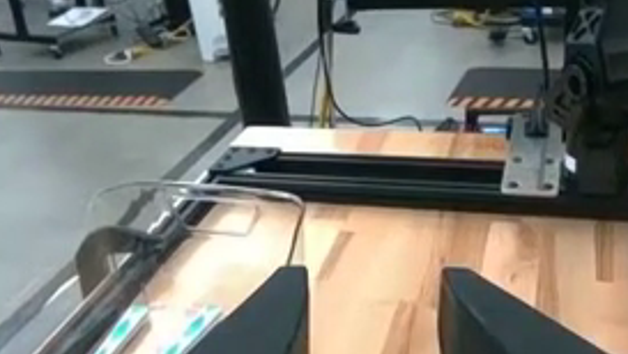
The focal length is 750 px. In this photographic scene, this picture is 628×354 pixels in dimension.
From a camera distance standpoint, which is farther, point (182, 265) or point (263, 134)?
point (263, 134)

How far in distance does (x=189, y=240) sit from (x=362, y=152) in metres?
0.223

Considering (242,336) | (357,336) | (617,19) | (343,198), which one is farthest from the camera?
(343,198)

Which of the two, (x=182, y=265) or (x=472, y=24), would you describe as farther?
(x=472, y=24)

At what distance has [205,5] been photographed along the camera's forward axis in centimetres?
386.5

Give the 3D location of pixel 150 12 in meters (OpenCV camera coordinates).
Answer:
(-1.036, -1.045, 4.705)

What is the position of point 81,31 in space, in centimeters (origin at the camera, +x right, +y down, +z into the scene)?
(-147.3, -92.8, 469.6)

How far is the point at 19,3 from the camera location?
4459mm

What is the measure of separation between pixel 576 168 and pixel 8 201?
8.441 ft

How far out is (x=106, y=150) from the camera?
316.1cm

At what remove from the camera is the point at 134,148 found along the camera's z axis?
3153 millimetres

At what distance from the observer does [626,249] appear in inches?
24.17

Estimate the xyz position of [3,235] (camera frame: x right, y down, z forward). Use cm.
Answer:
(-108.2, 20.3, 258.3)

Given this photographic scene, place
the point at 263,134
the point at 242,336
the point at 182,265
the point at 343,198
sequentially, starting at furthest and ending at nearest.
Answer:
the point at 263,134
the point at 343,198
the point at 182,265
the point at 242,336

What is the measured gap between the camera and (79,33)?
15.526 feet

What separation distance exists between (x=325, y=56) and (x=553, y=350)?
1.168 meters

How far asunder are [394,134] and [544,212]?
22.1 centimetres

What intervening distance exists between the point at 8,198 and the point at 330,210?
7.970ft

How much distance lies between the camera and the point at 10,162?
3161mm

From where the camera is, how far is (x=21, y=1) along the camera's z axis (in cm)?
464.5

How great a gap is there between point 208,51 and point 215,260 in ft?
11.188

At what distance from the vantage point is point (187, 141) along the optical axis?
3.141 m

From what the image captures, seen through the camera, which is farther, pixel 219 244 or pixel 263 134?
pixel 263 134
